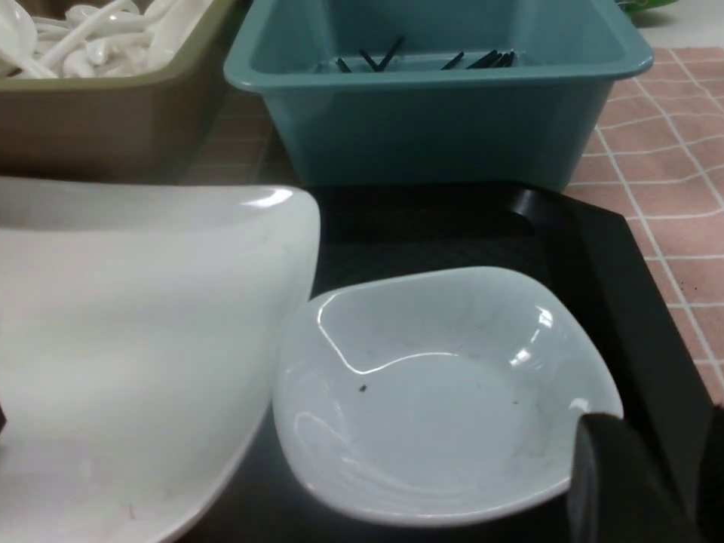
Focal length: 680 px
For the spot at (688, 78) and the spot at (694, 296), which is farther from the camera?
the spot at (688, 78)
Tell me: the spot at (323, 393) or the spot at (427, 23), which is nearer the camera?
the spot at (323, 393)
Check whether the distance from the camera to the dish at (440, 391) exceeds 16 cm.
yep
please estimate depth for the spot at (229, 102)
56.4 cm
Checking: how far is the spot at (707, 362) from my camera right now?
30.0 cm
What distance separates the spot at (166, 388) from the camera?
31.6 cm
